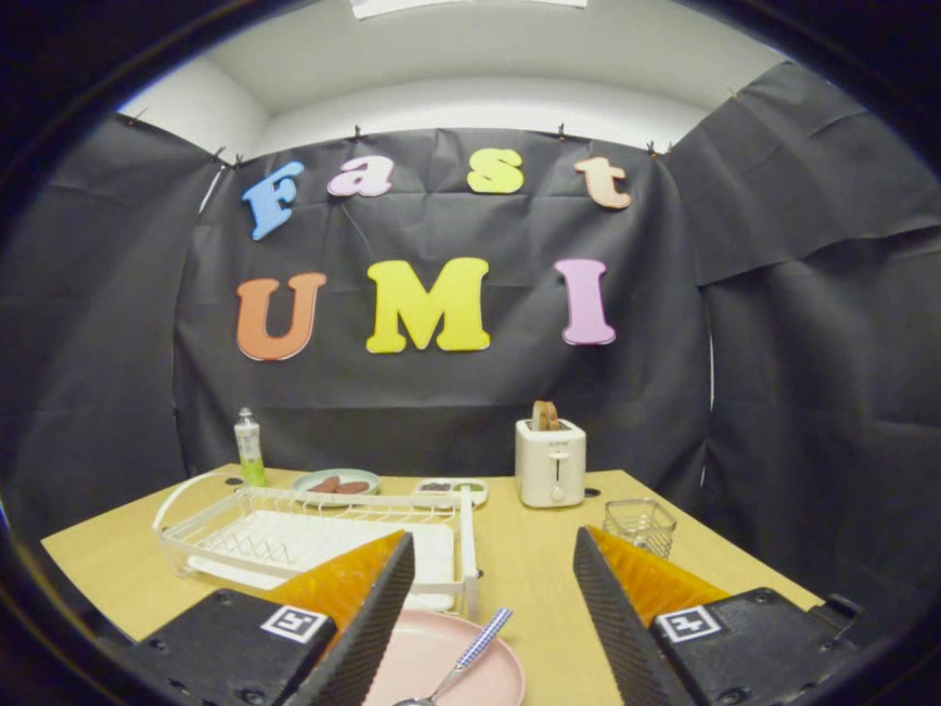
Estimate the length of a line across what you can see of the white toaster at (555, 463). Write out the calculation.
Actual size: about 12.9 cm
Edge pixels: (515, 463), (584, 463)
Size in the image = 584 - 515 = 69 px
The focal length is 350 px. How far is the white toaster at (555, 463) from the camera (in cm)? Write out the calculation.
Depth = focal length * actual size / size in the image = 350 * 12.9 / 69 = 65.4 cm
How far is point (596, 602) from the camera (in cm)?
10.1
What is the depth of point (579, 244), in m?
0.955
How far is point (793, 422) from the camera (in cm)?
61.9
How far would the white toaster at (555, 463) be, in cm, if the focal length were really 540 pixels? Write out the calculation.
Depth = focal length * actual size / size in the image = 540 * 12.9 / 69 = 101.0 cm
